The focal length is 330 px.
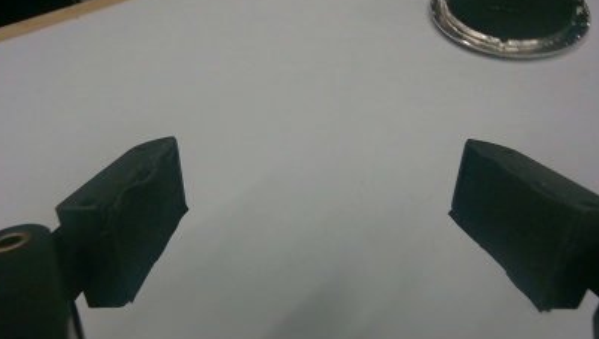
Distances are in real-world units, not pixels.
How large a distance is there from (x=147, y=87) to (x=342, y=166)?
0.166 metres

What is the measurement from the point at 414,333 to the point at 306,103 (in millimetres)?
152

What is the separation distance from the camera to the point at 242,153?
19.5 centimetres

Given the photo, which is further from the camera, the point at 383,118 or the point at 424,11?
the point at 424,11

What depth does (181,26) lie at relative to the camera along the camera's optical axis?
31.2 centimetres

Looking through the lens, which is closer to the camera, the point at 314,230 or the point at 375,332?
the point at 375,332

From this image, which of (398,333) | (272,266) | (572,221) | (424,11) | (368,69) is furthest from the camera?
(424,11)

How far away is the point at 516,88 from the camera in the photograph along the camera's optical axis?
224 millimetres

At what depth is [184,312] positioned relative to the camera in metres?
0.135

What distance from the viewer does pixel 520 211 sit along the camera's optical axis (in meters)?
0.075

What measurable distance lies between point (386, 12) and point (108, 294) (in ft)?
1.063

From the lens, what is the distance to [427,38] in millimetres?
274

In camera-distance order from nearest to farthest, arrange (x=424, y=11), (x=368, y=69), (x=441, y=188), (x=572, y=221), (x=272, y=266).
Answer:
1. (x=572, y=221)
2. (x=272, y=266)
3. (x=441, y=188)
4. (x=368, y=69)
5. (x=424, y=11)

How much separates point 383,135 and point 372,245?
76mm

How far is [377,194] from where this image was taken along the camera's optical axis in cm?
17.0

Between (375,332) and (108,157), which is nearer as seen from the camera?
(375,332)

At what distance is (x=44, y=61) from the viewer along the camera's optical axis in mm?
282

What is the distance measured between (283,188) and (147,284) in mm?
79

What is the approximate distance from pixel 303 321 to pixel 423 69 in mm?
201

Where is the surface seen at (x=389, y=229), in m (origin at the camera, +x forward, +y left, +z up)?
(0.156, -0.043, -0.029)

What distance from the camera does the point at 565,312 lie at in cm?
12.7

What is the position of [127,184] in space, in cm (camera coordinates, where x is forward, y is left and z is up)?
(7.0, 3.8, -0.3)

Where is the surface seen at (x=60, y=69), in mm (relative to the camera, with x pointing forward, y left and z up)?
(271, 203, 85)
